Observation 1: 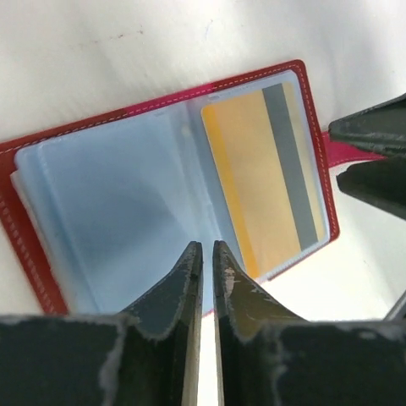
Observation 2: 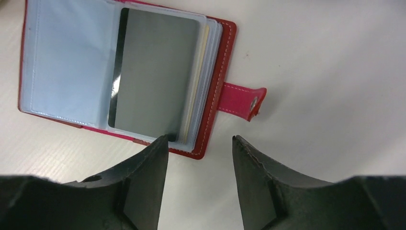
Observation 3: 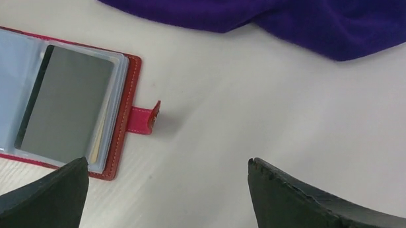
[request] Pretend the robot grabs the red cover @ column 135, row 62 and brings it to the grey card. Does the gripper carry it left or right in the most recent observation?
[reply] left
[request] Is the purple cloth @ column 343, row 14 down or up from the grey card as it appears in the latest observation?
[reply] up
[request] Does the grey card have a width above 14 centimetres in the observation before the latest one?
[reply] no
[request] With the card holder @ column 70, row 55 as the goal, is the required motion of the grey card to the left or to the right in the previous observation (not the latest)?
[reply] left
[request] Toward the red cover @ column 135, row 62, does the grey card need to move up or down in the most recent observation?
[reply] up
